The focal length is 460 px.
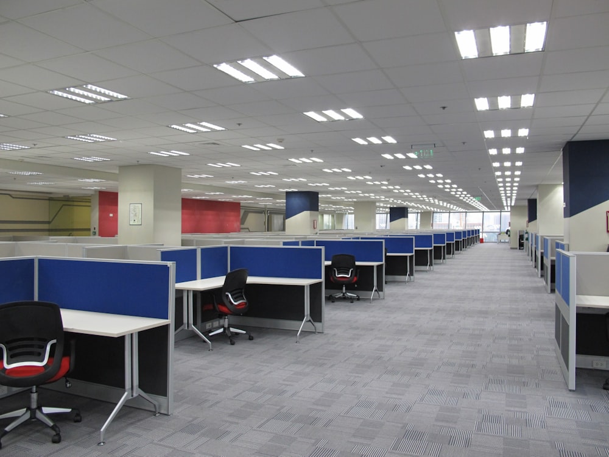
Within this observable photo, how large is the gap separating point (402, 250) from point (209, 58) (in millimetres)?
7699

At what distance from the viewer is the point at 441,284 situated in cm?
1031

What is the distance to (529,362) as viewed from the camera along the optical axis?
14.5 feet

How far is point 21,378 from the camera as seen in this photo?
2.62m

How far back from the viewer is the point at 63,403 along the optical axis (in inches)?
134

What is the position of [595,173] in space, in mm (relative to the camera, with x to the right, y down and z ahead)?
(4879, -925, 7707)

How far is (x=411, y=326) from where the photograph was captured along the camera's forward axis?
602 centimetres

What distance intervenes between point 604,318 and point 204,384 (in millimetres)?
3466

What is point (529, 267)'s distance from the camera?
47.9 ft

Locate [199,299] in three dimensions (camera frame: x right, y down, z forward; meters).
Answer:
(-1.25, 0.84, 5.46)

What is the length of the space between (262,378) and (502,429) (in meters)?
1.92

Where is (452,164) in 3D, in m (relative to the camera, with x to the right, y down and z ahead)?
(3.48, -1.51, 10.83)

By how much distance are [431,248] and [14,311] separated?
493 inches

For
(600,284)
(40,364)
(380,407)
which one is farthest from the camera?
(600,284)

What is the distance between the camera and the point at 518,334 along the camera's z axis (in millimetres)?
5562

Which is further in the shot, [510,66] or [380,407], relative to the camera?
[510,66]

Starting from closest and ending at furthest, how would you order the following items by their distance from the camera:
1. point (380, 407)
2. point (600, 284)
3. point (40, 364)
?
point (40, 364) < point (380, 407) < point (600, 284)

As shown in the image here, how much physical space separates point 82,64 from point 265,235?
310 inches

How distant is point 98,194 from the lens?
18.5 meters

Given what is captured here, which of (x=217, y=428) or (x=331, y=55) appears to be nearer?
(x=217, y=428)

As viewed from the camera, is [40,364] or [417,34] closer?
[40,364]

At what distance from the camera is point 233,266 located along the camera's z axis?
599cm

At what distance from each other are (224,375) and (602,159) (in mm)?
7169
